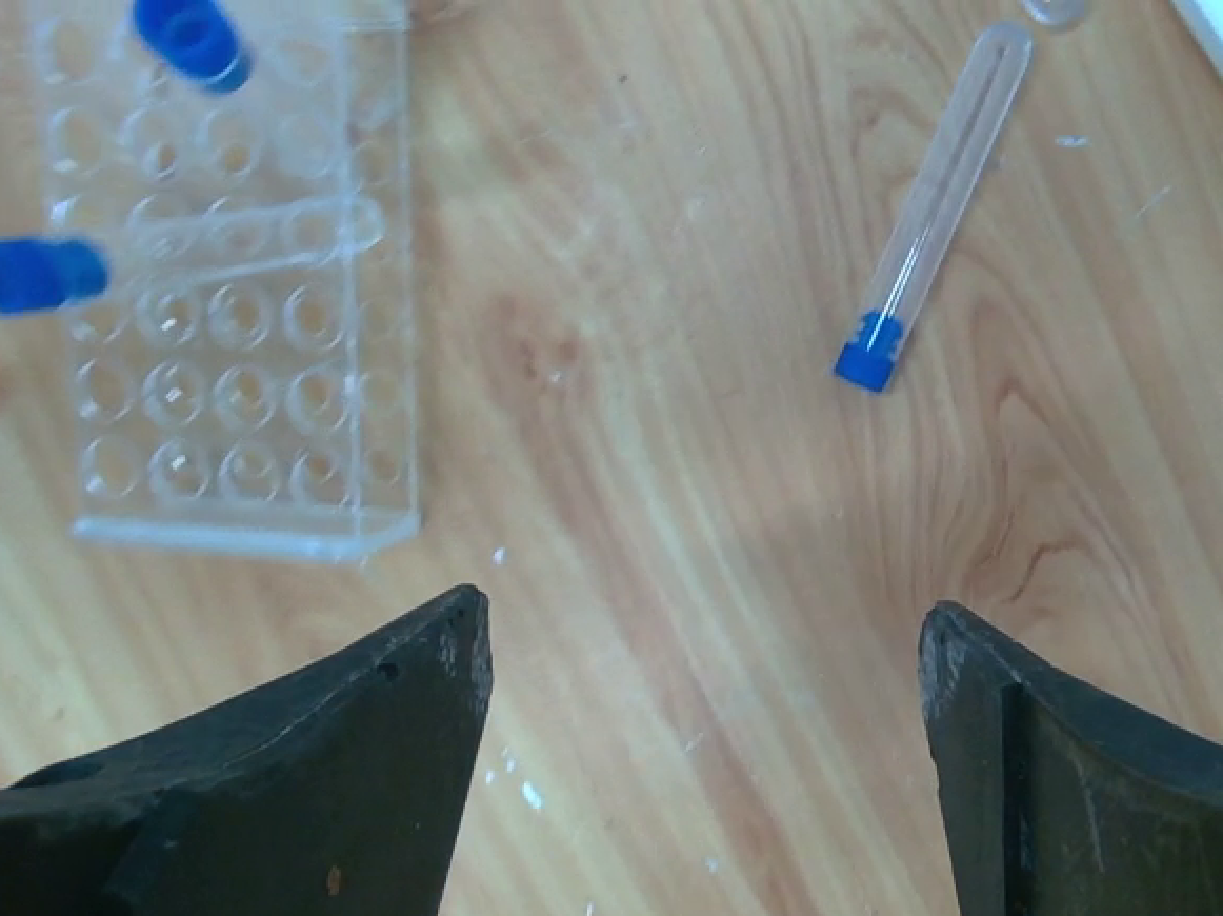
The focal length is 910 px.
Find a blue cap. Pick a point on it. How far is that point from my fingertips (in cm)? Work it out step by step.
Where the fingertips would meet: pixel (702, 610), depth: about 14.9 cm
Blue cap: pixel (30, 274), depth: about 14.9 cm
Ahead = object depth - fingertip depth = 14.9 - 14.9 = 0.0 cm
Right of the fingertips: about -11.2 cm
Down from the fingertips: about -5.6 cm
Total distance = sqrt(ahead^2 + right^2 + down^2) = sqrt(0.0^2 + (-11.2)^2 + (-5.6)^2) = 12.5 cm
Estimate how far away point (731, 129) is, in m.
0.214
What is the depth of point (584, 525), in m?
0.238
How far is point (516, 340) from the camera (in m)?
0.232
